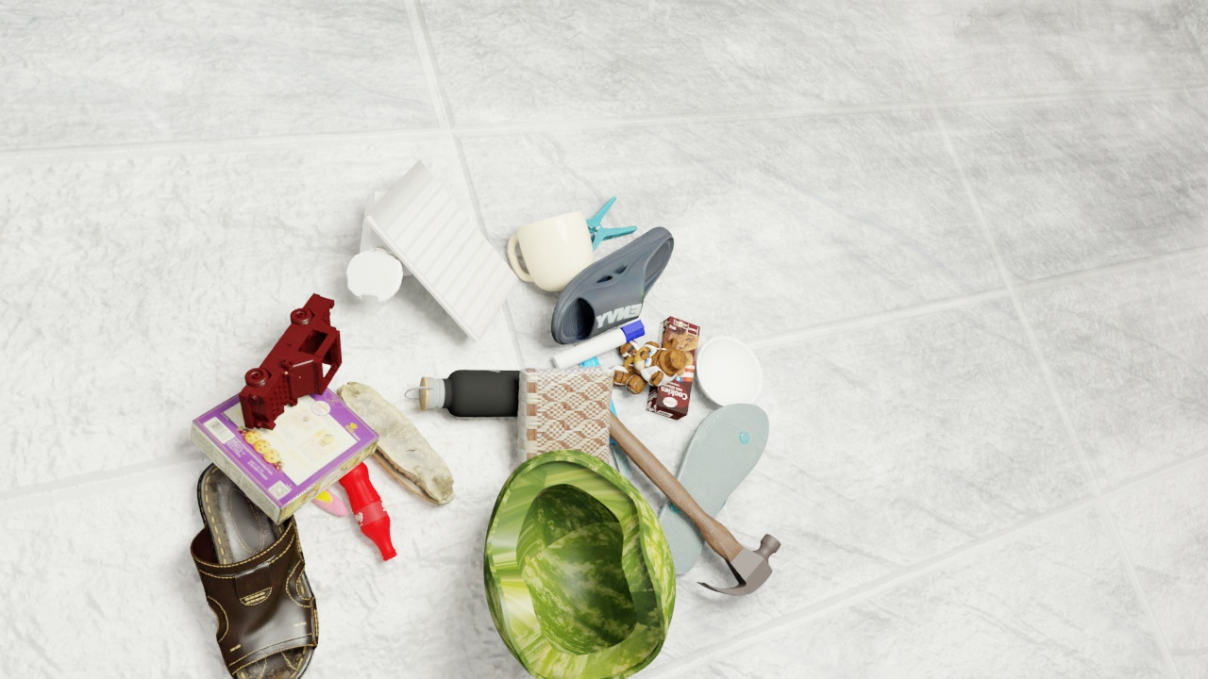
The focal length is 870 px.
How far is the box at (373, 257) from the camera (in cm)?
110.9
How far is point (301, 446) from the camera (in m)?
0.960
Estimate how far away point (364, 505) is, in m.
1.003
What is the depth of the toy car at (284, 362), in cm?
97.9
